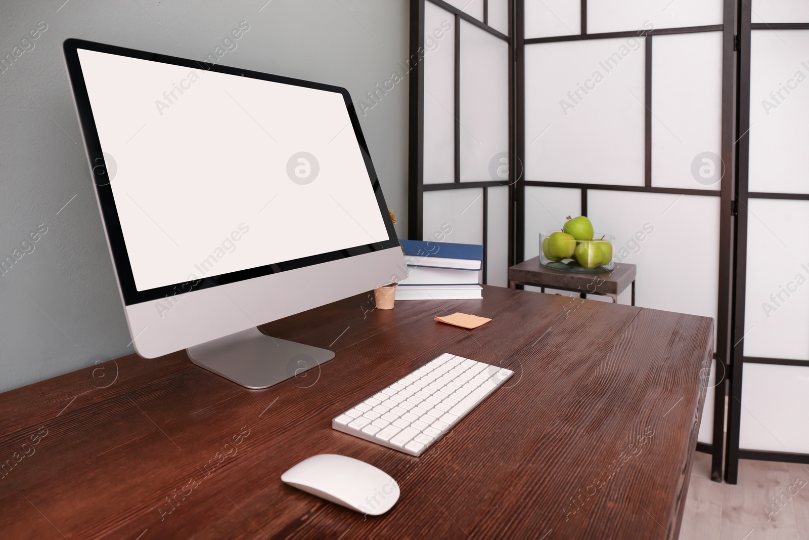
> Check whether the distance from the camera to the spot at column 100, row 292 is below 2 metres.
yes
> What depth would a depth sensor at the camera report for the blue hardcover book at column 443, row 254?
The camera is 1.43 metres from the blue hardcover book at column 443, row 254.
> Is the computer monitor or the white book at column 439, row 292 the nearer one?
Should be the computer monitor.
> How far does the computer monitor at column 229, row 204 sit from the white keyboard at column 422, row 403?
Approximately 0.39 metres.
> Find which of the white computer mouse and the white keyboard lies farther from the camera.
The white keyboard is farther.
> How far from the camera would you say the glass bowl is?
The camera is 1.90 metres from the glass bowl.
